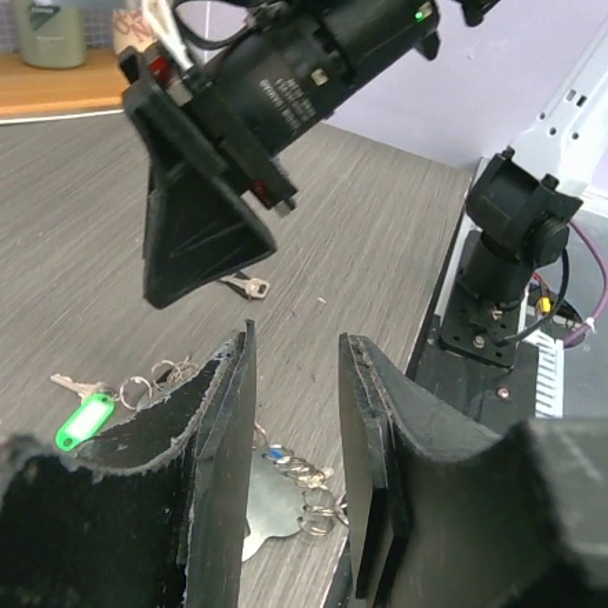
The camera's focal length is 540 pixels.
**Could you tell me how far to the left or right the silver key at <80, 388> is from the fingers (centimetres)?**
Left: 17.0 centimetres.

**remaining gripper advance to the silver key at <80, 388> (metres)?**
0.116 metres.

